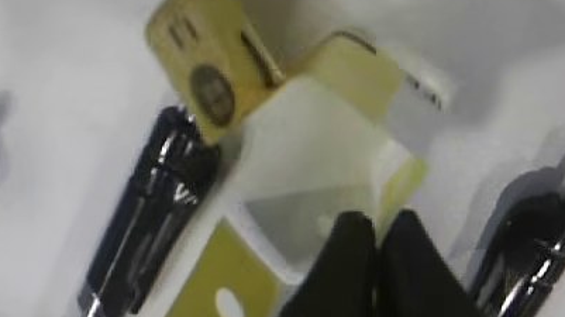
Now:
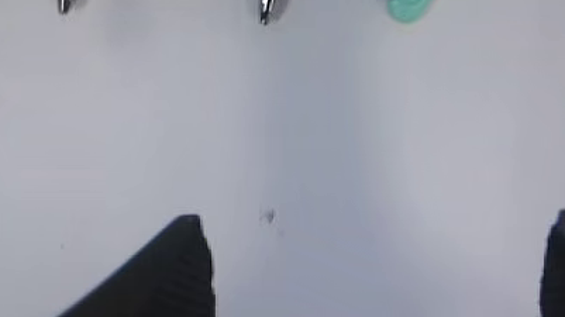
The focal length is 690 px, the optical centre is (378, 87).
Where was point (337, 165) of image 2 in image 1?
out of view
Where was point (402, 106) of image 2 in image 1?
out of view
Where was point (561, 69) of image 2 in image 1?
out of view
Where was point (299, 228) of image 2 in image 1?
out of view
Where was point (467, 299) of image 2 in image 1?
out of view
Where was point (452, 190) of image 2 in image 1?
out of view
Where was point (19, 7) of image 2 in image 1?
out of view
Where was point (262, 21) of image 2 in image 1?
out of view
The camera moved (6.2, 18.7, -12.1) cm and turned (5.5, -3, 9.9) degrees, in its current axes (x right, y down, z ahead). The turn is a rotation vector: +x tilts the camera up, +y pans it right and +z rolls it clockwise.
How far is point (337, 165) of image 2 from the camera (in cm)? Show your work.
Match in image 1: out of view, so can't triangulate
Depth ≈ 30.2 cm
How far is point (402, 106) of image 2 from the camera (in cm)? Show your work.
Match in image 1: out of view, so can't triangulate
Depth ≈ 29.5 cm
